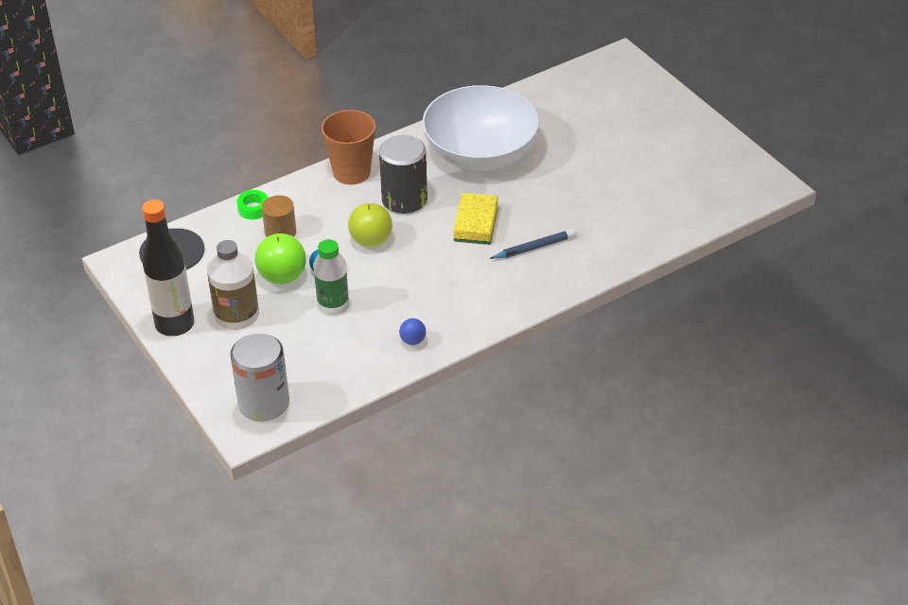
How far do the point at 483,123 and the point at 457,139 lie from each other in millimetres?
57

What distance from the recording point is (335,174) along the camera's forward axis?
8.962ft

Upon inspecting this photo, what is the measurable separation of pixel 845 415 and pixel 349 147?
1221mm

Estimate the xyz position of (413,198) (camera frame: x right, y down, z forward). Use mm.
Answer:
(-64, -167, 2655)

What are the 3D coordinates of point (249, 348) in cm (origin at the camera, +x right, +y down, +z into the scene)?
(-28.5, 6.4, 231.7)

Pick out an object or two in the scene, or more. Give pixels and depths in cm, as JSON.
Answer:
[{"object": "sponge", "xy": [476, 218], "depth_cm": 263.0}, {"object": "can", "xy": [403, 174], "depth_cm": 261.6}]

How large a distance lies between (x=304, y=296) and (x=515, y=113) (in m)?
0.523

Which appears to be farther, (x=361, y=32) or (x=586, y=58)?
(x=361, y=32)

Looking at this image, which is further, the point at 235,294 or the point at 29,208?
the point at 29,208

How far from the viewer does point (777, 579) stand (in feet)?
9.867

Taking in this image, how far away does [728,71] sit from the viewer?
4.095 meters

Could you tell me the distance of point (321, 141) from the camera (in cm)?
392.2

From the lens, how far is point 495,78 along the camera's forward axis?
13.404 ft

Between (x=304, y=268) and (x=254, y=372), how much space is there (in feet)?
1.009

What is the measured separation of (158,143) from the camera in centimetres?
392.5

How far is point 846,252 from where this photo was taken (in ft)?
11.885

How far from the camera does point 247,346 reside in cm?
231.9

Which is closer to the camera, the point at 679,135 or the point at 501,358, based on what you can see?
the point at 679,135
